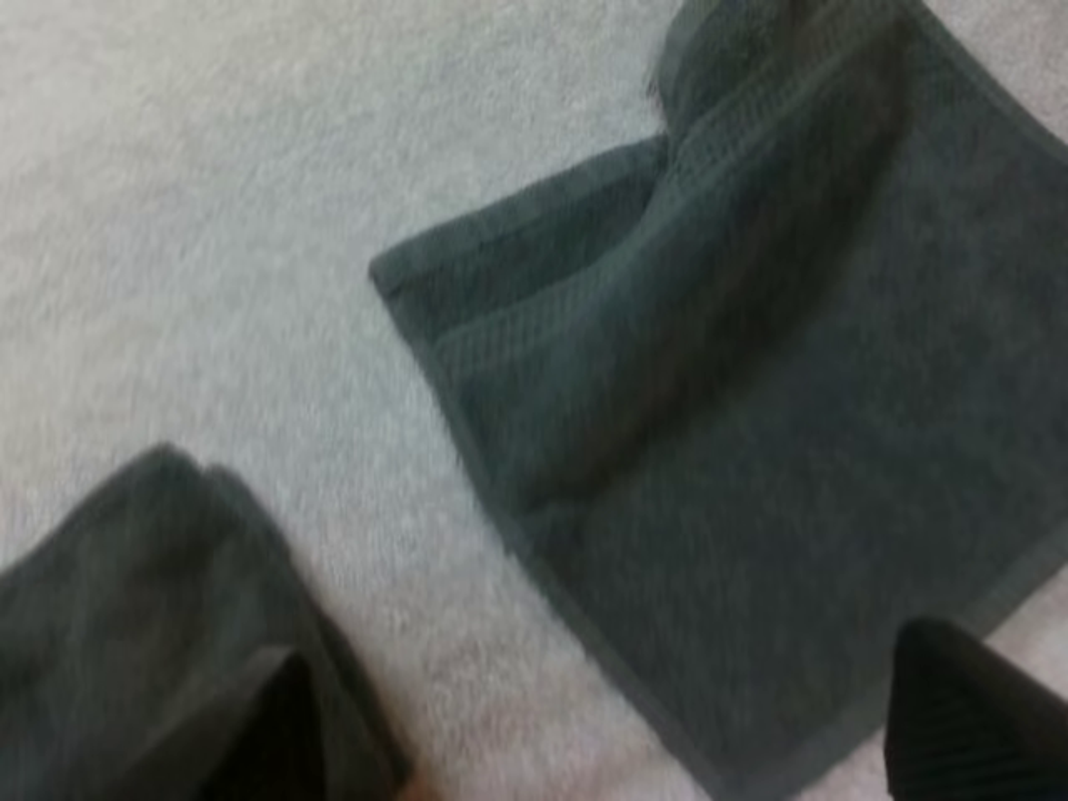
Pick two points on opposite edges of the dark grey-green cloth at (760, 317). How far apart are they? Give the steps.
Physical span ≈ 24.1 cm
Edges: (621, 149), (1005, 615)
Span in the image = √((1005 − 621)² + (615 − 149)²) = 604 px
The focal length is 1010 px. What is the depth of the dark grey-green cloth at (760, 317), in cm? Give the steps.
Depth = focal length × physical span ÷ span in the image = 1010 × 24.1 ÷ 604 = 40.3 cm
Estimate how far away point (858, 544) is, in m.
0.387
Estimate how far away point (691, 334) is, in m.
0.413
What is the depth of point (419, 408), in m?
0.415
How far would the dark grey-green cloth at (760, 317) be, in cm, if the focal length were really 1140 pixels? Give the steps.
Depth = focal length × physical span ÷ span in the image = 1140 × 24.1 ÷ 604 = 45.5 cm
